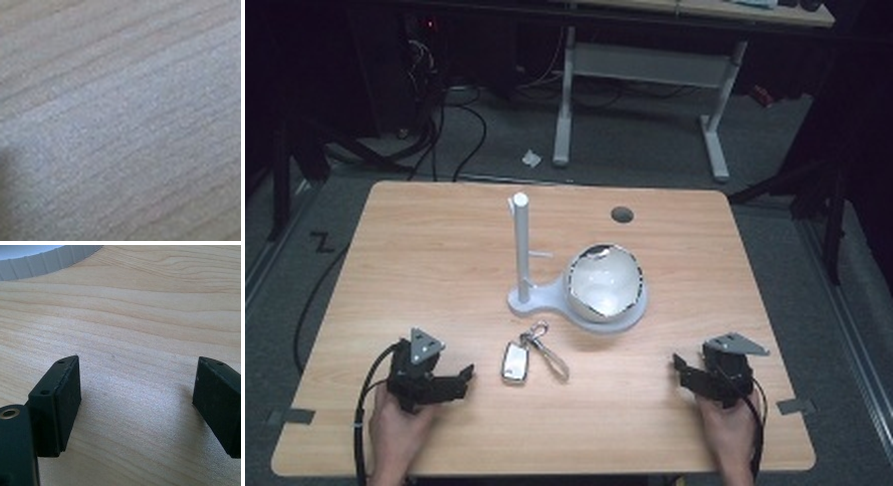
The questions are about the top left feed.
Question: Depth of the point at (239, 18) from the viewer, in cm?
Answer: Roughly 12.0 centimeters.

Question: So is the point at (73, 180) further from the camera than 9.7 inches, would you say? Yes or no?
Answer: No.

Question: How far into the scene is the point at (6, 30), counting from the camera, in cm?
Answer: Roughly 12.0 centimeters.

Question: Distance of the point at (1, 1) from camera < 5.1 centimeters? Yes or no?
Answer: No.

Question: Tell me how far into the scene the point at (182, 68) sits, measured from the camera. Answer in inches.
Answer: Roughly 4.5 inches.

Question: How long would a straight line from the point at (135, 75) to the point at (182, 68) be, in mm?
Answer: Roughly 10 millimeters.

